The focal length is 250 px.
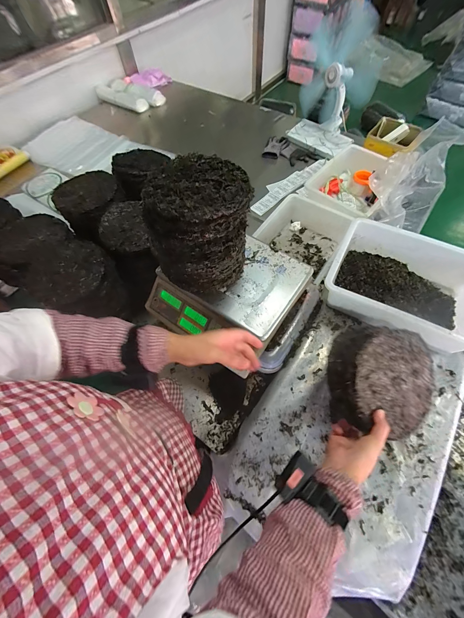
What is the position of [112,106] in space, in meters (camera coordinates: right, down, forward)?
(-0.722, -1.222, 1.521)

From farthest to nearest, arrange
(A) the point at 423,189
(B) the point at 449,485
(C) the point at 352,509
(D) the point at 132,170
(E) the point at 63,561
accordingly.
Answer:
(A) the point at 423,189 > (D) the point at 132,170 > (B) the point at 449,485 > (C) the point at 352,509 > (E) the point at 63,561

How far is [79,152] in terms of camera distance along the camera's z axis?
1363mm

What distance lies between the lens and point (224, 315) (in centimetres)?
56.8

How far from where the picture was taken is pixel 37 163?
1.307 metres

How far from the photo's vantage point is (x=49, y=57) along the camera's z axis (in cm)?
131.4

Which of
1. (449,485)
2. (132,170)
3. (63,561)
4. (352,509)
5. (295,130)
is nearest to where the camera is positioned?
(63,561)

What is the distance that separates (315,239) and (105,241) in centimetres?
74.0

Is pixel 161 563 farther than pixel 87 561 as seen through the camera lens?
Yes

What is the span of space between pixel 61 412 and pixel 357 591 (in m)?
0.569

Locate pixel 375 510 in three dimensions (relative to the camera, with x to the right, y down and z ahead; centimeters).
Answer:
(27.2, 38.1, 47.7)

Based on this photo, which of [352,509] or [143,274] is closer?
[352,509]

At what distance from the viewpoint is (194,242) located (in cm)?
46.4

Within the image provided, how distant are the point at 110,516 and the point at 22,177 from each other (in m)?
1.670

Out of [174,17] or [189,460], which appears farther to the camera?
[174,17]

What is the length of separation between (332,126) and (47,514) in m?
1.692

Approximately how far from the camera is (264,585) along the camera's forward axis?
0.302 metres

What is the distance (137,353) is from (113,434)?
0.477 feet

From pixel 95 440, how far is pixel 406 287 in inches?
29.78

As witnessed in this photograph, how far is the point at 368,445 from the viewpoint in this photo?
1.326 feet

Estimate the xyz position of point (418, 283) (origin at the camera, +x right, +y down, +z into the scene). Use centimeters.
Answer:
(50.7, -7.0, 68.5)

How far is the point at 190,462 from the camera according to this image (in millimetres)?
441

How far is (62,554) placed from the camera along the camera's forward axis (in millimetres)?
179
